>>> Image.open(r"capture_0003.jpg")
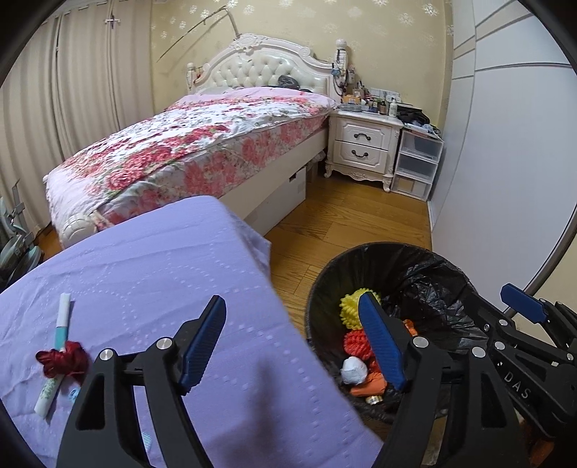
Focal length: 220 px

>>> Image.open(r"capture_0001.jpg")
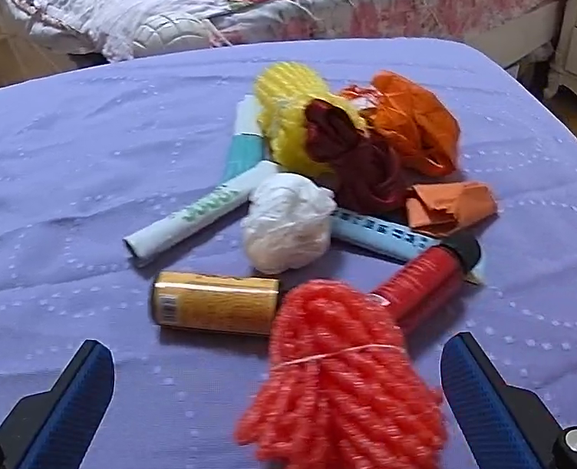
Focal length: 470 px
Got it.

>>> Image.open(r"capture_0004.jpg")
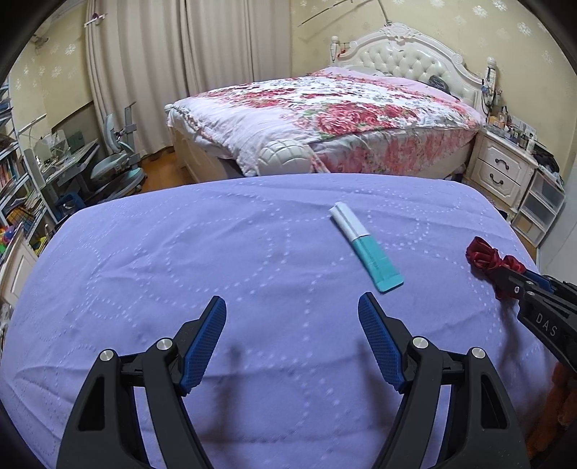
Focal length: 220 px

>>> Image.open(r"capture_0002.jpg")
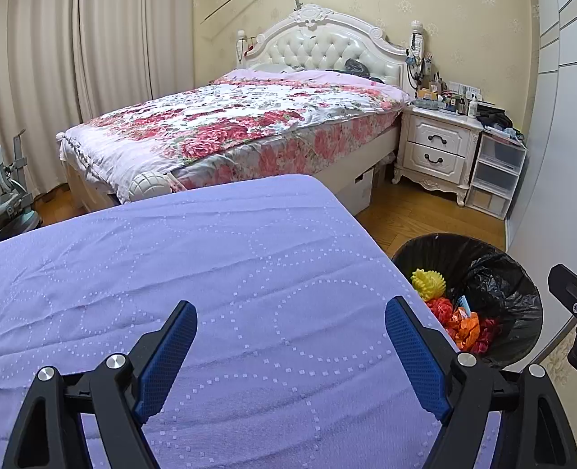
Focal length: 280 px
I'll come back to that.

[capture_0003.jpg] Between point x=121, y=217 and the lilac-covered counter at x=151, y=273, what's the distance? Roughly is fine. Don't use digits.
Thirteen inches.
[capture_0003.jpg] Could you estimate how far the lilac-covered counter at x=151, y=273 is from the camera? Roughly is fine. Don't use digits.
Eight inches.
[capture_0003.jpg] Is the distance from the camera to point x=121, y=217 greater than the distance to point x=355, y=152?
No.
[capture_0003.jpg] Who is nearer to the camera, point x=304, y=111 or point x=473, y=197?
Point x=473, y=197.
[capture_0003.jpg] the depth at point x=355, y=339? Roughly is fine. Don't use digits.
Eleven inches.
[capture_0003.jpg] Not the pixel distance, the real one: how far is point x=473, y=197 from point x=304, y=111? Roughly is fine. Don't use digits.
Thirty-eight inches.
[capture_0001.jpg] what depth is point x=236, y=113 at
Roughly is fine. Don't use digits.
Thirteen inches.
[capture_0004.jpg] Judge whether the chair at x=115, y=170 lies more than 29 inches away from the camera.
Yes.
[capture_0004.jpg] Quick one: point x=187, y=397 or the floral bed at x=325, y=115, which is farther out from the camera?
The floral bed at x=325, y=115.
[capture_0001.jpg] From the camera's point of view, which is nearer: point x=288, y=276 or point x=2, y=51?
Point x=288, y=276.
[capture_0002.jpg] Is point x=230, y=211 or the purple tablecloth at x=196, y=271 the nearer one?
The purple tablecloth at x=196, y=271.
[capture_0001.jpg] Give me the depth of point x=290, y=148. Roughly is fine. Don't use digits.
Ten inches.
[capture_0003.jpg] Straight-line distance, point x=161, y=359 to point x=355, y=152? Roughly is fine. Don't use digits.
Sixty-six inches.
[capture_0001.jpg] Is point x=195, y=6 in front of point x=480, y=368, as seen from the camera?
No.
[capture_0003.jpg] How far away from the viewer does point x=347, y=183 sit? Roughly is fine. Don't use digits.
Sixty-five inches.
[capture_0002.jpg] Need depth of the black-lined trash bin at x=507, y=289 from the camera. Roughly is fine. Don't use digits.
Fourteen inches.
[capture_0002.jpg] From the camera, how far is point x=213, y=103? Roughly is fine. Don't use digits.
Forty-seven inches.
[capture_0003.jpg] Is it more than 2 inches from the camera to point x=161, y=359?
Yes.
